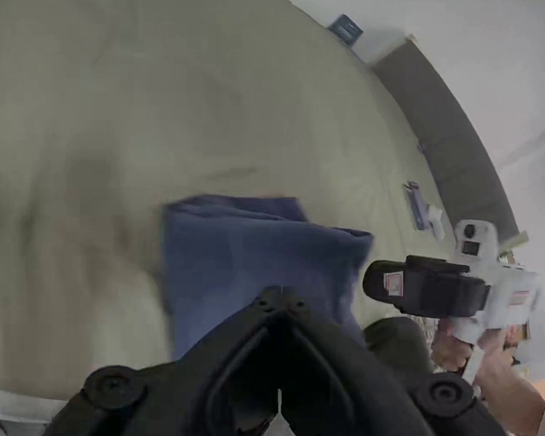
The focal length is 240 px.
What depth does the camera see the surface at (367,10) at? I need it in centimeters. 84.4 centimeters
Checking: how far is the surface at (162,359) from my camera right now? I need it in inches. 5.8 inches
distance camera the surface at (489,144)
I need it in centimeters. 137.7 centimeters
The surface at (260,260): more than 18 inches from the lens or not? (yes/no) no
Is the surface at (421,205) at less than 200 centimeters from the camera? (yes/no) yes
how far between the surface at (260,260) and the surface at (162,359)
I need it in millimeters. 122 millimeters
